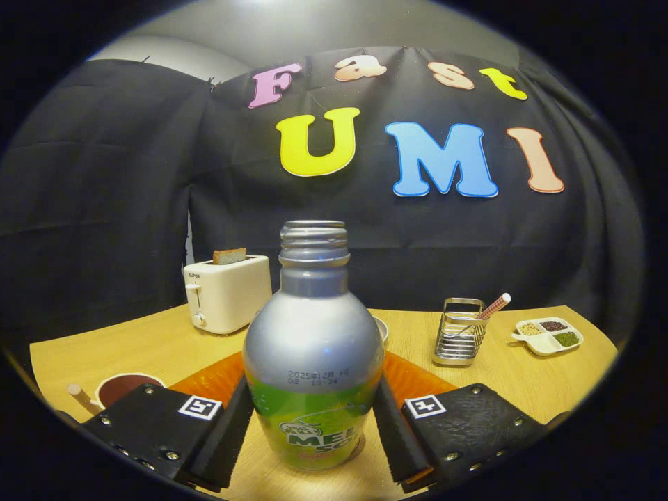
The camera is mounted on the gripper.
**Question:** Please tell me the depth of pixel <140, 258> as seen from the camera.
Options: 678 millimeters | 2728 millimeters | 1360 millimeters | 338 millimeters
**Answer:** 678 millimeters

**Question:** Identify whichever of the white toaster at <226, 293> and pixel <363, 146> lies farther from the camera.
Options: the white toaster at <226, 293> | pixel <363, 146>
**Answer:** pixel <363, 146>

**Question:** Next: the orange mat at <211, 380> or the wooden table at <150, 347>, which is closer to the camera?
Options: the wooden table | the orange mat
**Answer:** the orange mat

**Question:** Going by depth from the camera, is pixel <397, 130> the nearer one relative to pixel <309, 325>?
Options: Yes | No
**Answer:** No

**Question:** I need to know which of pixel <285, 310> and pixel <172, 151> is farther from the camera.
Options: pixel <285, 310> | pixel <172, 151>
**Answer:** pixel <172, 151>

**Question:** camera to the silver bottle at <312, 333> distance pls
Options: 80 millimeters | 57 millimeters
**Answer:** 80 millimeters

**Question:** Give me the depth of pixel <301, 360>.
Options: 75 millimeters | 18 millimeters | 37 millimeters
**Answer:** 75 millimeters

